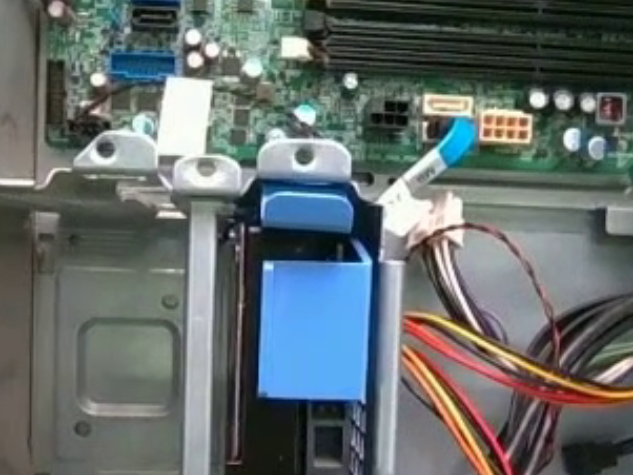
Please report the distance between the lens and the disk at [314, 333]. I need it in centimetres.
Answer: Roughly 15.5 cm
As seen in the photo, which lies farther from the camera: pixel [97, 1] or pixel [358, 442]?
Answer: Pixel [97, 1]
Estimate the distance between the camera and pixel [596, 104]. I need it in centimetres.
Answer: Roughly 30.2 cm
Work out how far pixel [28, 104] is from the disk at [314, 333]. I need it in centimetres.
Answer: Roughly 16.5 cm
